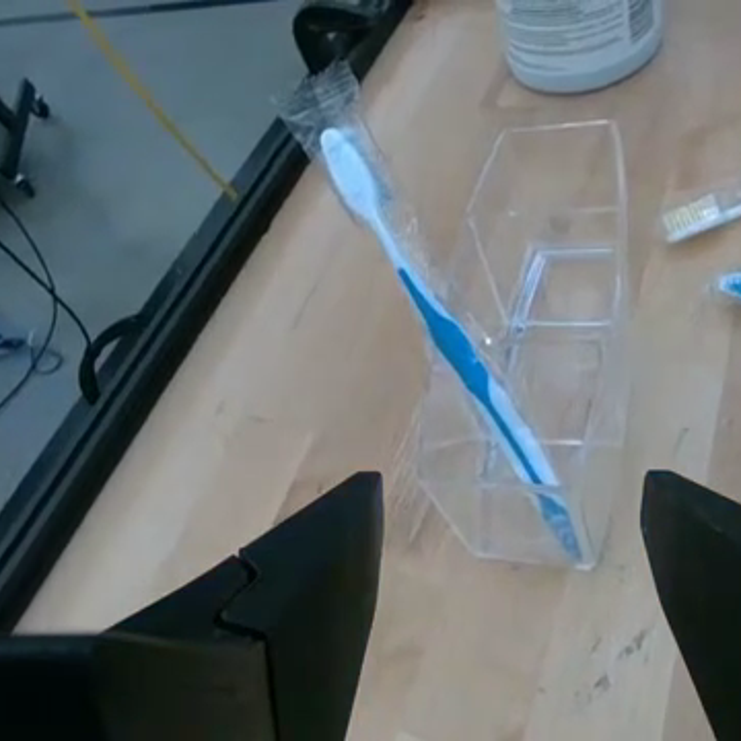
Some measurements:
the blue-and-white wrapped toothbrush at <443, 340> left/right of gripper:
Left.
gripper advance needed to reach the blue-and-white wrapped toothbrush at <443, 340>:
134 mm.
